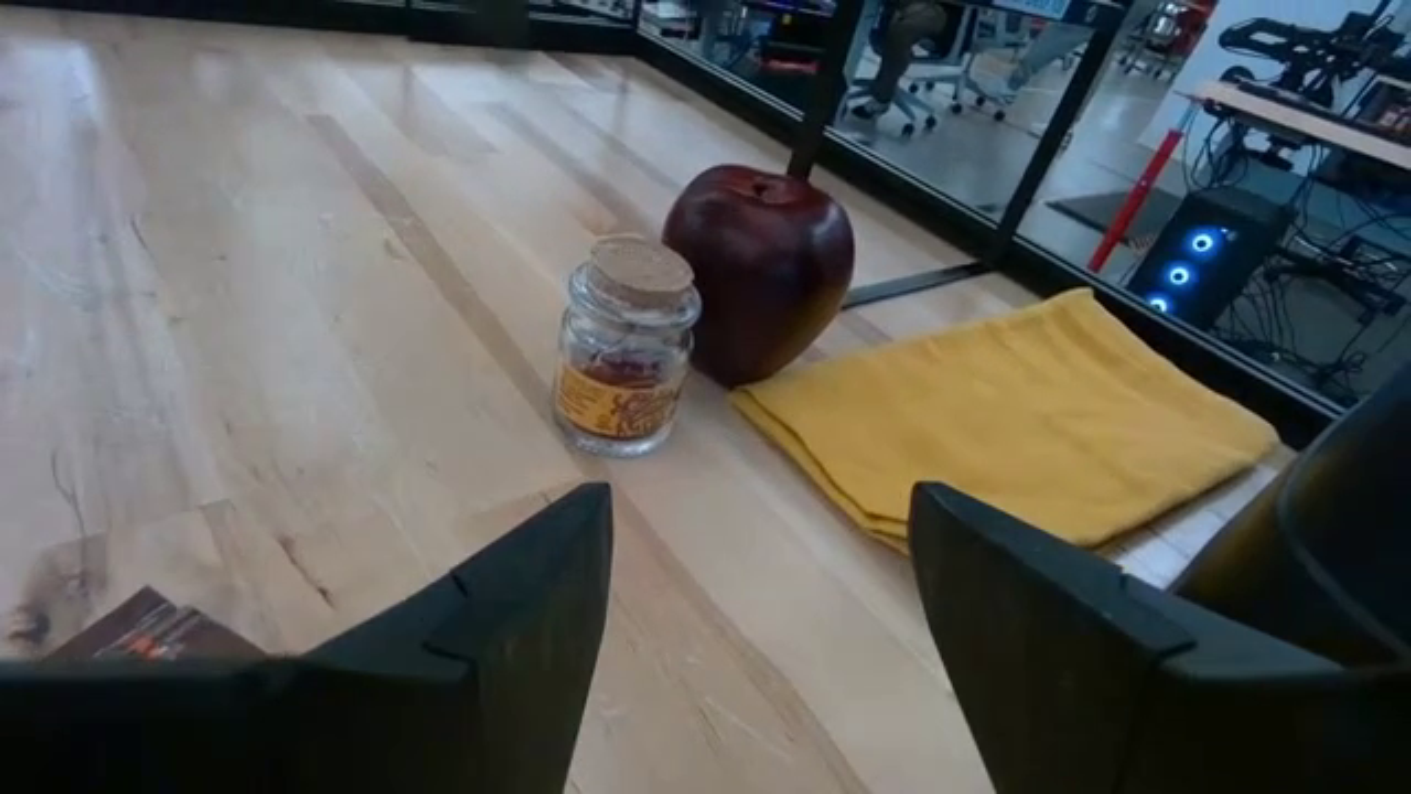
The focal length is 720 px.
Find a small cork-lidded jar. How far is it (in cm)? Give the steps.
Pixel: (633, 301)
Edges: (607, 452), (644, 240)
Apparent size = sqrt((644 - 607)^2 + (452 - 240)^2) = 215 px
Physical size: about 6.6 cm
Distance = focal length * physical size / apparent size = 720 * 6.6 / 215 = 22.1 cm
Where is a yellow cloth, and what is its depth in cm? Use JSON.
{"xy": [1026, 406], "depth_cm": 29.8}
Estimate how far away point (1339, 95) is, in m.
2.469
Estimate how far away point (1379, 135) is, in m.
2.100
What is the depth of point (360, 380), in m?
0.228
